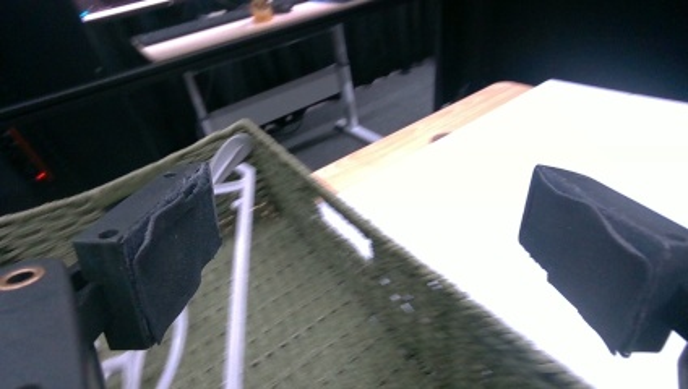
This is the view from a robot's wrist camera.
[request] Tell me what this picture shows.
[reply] Two dark gripper fingers reach over a green woven basket holding white plastic-looking items, next to a bright white surface on a wooden table, with another desk in the dark background.
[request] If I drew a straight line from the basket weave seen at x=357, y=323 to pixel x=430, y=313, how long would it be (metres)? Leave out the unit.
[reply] 0.102
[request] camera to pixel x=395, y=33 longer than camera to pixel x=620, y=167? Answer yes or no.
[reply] yes
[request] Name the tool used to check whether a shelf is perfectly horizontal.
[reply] A spirit level
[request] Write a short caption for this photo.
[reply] Gripper over a green woven basket
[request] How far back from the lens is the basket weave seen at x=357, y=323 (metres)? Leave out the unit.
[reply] 0.292
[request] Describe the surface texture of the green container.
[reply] Woven, with a ribbed look
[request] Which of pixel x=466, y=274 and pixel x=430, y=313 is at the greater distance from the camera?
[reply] pixel x=466, y=274
